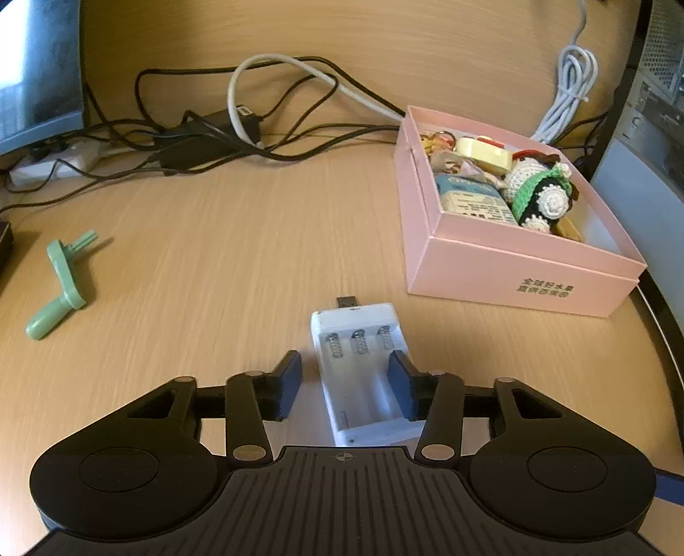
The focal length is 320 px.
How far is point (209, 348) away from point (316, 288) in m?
0.079

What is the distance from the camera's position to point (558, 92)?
275 mm

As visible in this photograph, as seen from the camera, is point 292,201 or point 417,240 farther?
point 292,201

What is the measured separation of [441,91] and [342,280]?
0.853ft

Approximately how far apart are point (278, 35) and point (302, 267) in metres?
0.248

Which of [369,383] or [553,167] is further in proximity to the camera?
[553,167]

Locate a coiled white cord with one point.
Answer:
[569,86]

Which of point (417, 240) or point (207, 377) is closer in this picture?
point (207, 377)

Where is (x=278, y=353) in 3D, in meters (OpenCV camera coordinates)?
(-0.038, 0.037, 0.177)

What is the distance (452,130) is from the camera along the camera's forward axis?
11.63 inches

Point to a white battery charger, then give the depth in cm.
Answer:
[364,377], 14.6 cm

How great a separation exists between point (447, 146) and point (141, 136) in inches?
13.54

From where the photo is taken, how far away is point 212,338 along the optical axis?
0.176 meters

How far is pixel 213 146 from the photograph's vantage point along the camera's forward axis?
11.01 inches

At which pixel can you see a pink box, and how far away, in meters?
(513, 274), 0.195 meters

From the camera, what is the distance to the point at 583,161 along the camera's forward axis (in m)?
0.303

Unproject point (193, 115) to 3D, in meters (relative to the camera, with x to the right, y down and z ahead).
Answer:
(-0.147, -0.166, 0.254)

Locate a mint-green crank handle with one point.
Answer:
[64, 282]

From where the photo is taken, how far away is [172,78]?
262 millimetres

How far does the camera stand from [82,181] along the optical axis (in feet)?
0.863

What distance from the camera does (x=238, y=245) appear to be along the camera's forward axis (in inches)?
8.91
